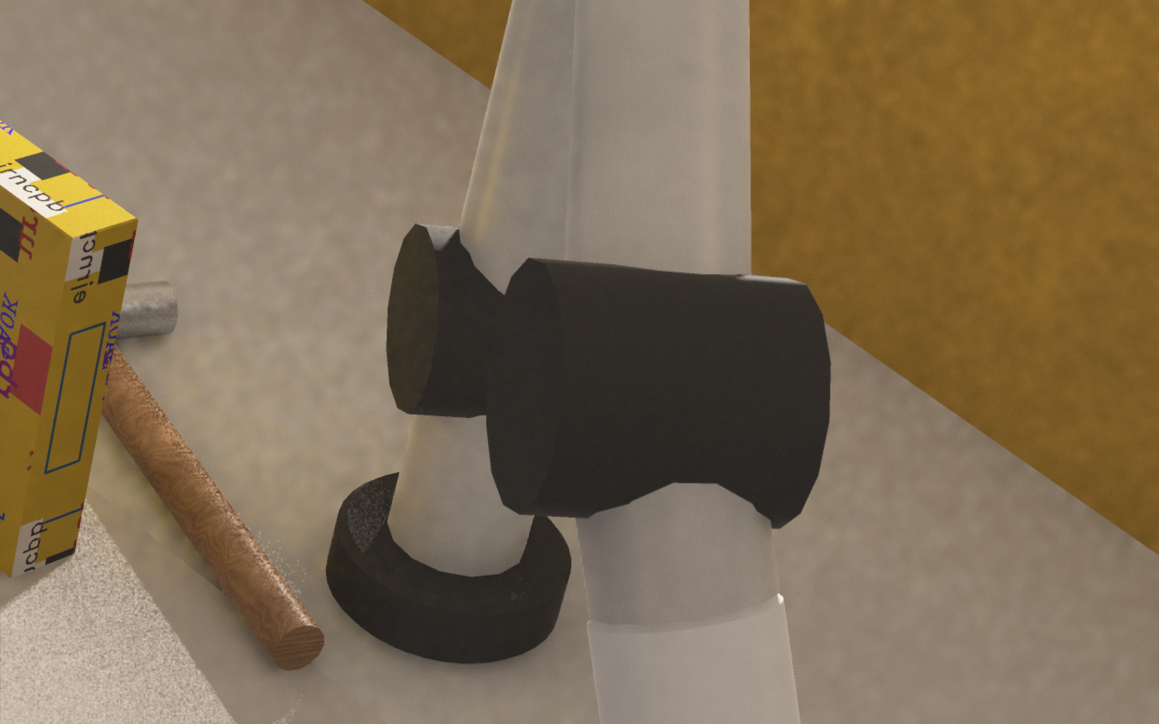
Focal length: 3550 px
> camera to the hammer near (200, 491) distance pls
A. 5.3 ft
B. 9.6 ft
A. 5.3 ft
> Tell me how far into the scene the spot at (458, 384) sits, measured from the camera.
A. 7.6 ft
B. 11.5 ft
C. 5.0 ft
C. 5.0 ft
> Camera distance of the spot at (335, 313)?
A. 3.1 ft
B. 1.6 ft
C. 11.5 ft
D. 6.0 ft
D. 6.0 ft
